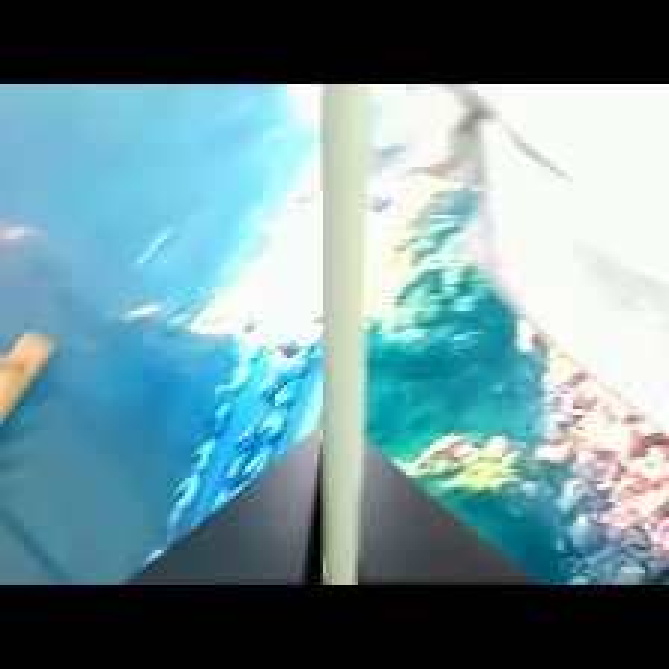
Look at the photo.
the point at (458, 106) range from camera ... 41.4 cm
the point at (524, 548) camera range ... 41.5 cm
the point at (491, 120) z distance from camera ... 41.1 cm
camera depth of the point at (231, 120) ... 42.7 cm
